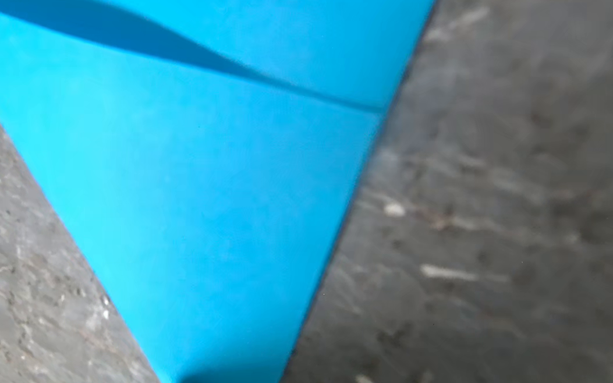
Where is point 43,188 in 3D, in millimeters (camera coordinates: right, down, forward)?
(-63, 0, 82)

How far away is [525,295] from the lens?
70 millimetres

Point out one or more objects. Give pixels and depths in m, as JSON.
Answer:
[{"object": "paper plane", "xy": [169, 173], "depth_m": 0.072}]

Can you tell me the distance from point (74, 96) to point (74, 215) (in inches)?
1.09

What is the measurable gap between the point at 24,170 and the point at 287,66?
0.075m

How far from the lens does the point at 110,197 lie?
7.8 cm

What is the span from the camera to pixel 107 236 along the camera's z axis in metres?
0.082

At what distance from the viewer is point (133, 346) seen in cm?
9.4

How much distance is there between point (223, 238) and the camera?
7.5 centimetres

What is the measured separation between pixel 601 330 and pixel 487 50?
0.040 metres

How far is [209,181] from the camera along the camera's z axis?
0.072 meters

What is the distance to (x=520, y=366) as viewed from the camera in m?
0.074

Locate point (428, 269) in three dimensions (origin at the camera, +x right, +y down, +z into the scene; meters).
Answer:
(0.018, 0.012, 0.072)

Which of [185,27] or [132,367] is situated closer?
[185,27]

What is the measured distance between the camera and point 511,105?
0.063 m

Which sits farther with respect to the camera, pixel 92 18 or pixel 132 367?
pixel 132 367

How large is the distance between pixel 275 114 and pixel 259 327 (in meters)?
0.040

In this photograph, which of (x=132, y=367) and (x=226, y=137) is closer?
(x=226, y=137)
